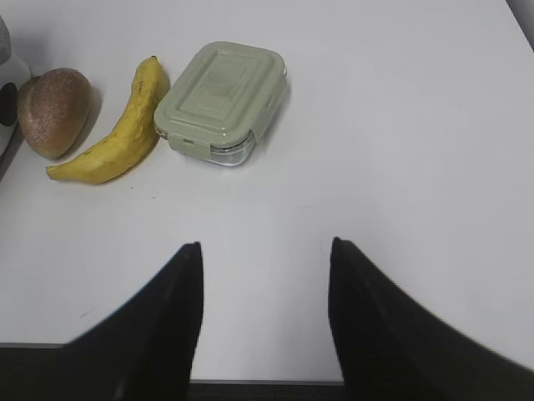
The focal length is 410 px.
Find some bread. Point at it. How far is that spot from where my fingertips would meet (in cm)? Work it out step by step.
Where the fingertips would meet: at (264, 271), depth ~ 12.1 cm
Bread: at (55, 109), depth ~ 42.2 cm
Forward = object depth - fingertip depth = 42.2 - 12.1 = 30.1 cm
Right of the fingertips ~ -21.7 cm
Down from the fingertips ~ -10.2 cm
Distance = sqrt(forward**2 + right**2 + down**2) = sqrt(30.1**2 + (-21.7)**2 + (-10.2)**2) = 38.5 cm
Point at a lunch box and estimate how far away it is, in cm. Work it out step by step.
Location: (224, 101)
Edge pixels: (183, 72), (266, 129)
Apparent span = sqrt((266 - 183)**2 + (129 - 72)**2) = 101 px
Actual span ~ 10.8 cm
Depth = focal length * actual span / apparent span = 410 * 10.8 / 101 = 43.8 cm
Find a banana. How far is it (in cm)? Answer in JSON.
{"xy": [122, 125], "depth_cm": 42.3}
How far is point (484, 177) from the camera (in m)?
0.406
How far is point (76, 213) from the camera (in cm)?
41.2
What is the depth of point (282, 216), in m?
0.395
